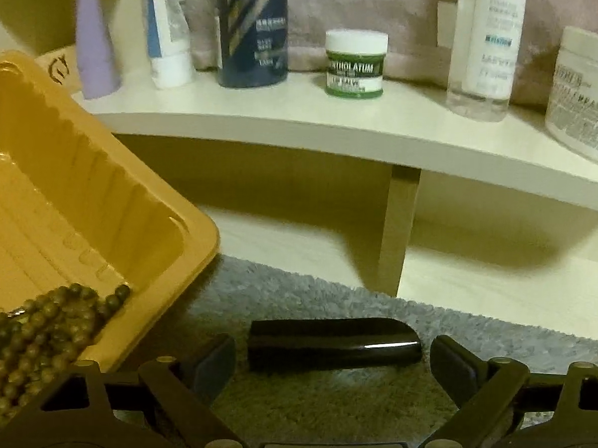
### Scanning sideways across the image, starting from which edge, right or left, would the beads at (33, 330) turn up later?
Right

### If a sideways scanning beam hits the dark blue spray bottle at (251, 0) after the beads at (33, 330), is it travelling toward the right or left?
Right

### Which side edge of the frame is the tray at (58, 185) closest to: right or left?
Left

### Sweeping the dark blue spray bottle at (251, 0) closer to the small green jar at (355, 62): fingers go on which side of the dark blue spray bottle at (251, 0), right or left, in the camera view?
Left

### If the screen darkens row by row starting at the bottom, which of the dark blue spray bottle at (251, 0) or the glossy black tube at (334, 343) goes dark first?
The glossy black tube

